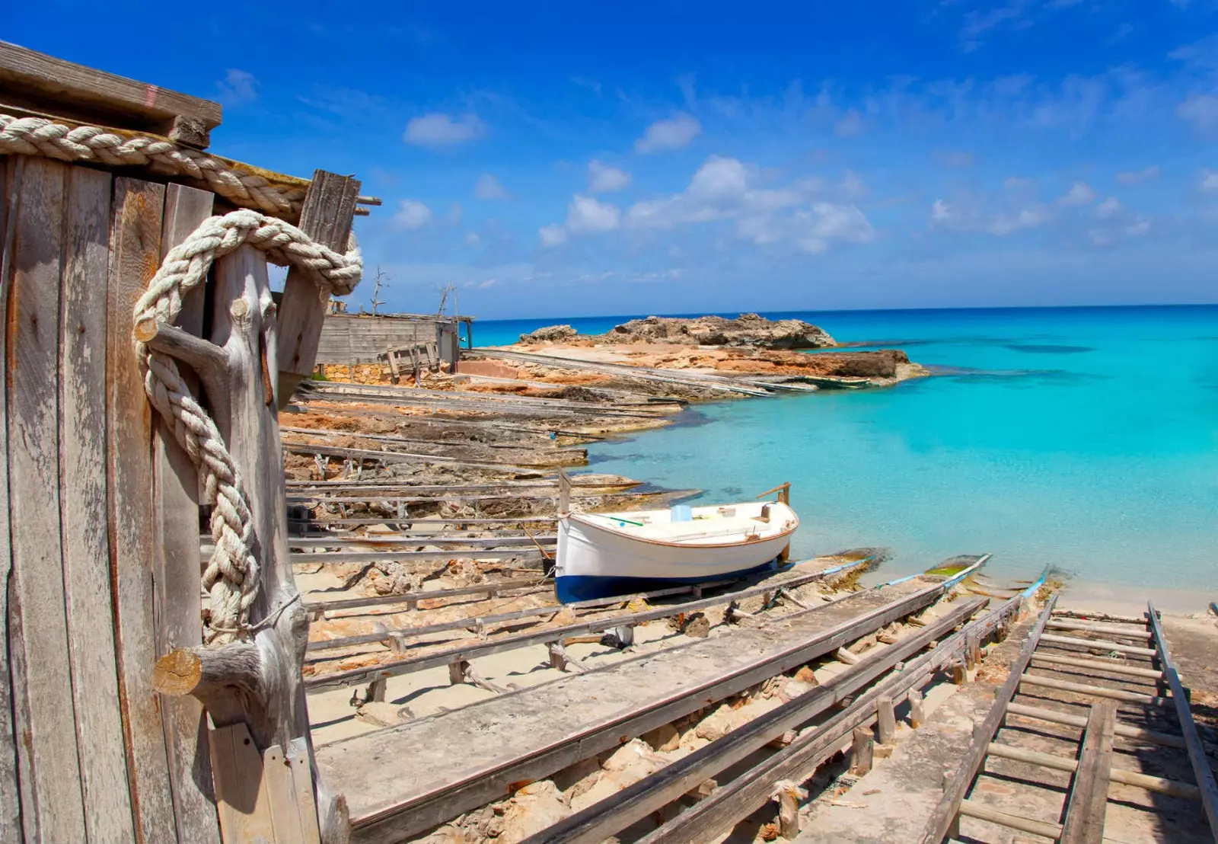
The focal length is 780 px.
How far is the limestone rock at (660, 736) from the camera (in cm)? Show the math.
Endpoints: (640, 736), (680, 736)
Real size ~ 31.5 cm
Size in pixels = 680 - 640 = 40 px
Depth = focal length * real size / size in pixels = 780 * 31.5 / 40 = 614.2 cm
